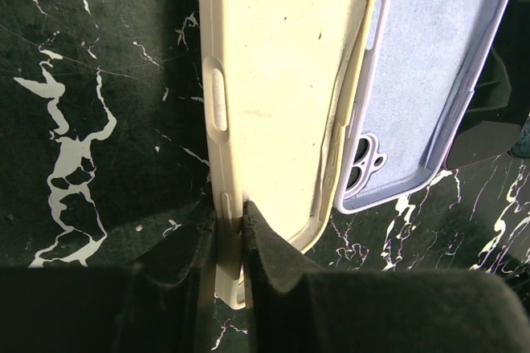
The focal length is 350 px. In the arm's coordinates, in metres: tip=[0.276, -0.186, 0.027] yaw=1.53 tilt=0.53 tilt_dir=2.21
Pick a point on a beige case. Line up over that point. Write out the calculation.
Beige case: pixel (287, 16)
Where the gripper would land: (220, 193)
Gap right in the picture: about 0.023 m
Gap up in the picture: about 0.074 m
Picture right, in the arm's axes = (cos(yaw), sin(yaw)) = (cos(1.53), sin(1.53)) = (0.041, 0.999)
Picture up, in the arm's axes = (-sin(yaw), cos(yaw)) = (-0.999, 0.041)
Move = gap right * picture right + gap up * picture up = 0.023 * (0.041, 0.999) + 0.074 * (-0.999, 0.041) = (-0.073, 0.026) m
Target = tip + move = (0.276, -0.186) + (-0.073, 0.026) = (0.203, -0.160) m
Distance to move = sqrt((-0.073)^2 + 0.026^2) = 0.077 m
Lined up to begin with (within 0.02 m)? 0.077 >= 0.02, so no
